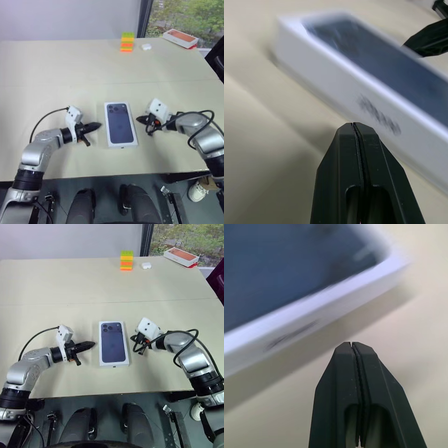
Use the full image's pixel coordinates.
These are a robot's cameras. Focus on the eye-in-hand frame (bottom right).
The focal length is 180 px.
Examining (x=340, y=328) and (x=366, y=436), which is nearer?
(x=366, y=436)

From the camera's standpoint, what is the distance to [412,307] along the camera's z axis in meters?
0.135

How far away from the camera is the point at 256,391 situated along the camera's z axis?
98 mm

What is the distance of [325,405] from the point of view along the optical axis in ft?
0.198

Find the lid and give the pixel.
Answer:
(258, 270)

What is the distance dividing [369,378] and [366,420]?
0.014 m

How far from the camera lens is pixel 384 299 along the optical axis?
0.442 ft

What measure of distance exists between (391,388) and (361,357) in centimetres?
1.7

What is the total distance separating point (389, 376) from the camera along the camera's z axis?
69 mm

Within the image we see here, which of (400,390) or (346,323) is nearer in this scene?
(400,390)

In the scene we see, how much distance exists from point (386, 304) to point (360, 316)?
0.023m

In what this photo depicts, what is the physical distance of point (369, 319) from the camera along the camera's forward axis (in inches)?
5.04

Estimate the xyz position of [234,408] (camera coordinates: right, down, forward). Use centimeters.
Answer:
(-5.4, 3.8, 9.6)

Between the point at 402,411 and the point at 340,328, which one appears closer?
the point at 402,411

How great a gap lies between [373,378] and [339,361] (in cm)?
1.5

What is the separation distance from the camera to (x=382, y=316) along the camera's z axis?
13.0cm

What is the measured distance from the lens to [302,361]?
0.339 ft

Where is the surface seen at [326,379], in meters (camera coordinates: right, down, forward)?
(-0.004, 0.016, 0.070)
